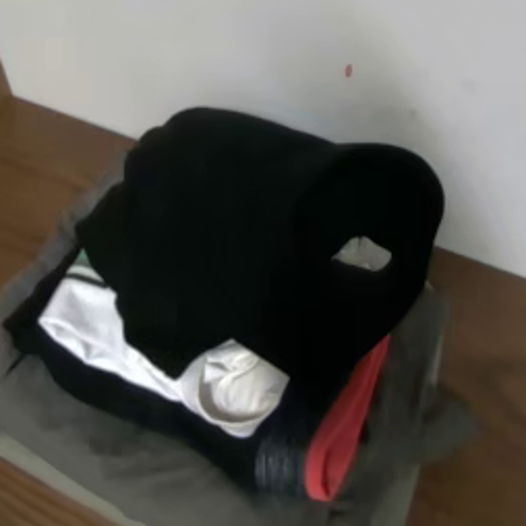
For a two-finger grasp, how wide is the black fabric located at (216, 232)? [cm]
approx. 22.3 cm

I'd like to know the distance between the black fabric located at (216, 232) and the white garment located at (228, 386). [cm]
approx. 9.8 cm

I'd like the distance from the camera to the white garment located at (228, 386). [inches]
approx. 17.0 in

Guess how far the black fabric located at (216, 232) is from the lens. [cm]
approx. 44.3 cm

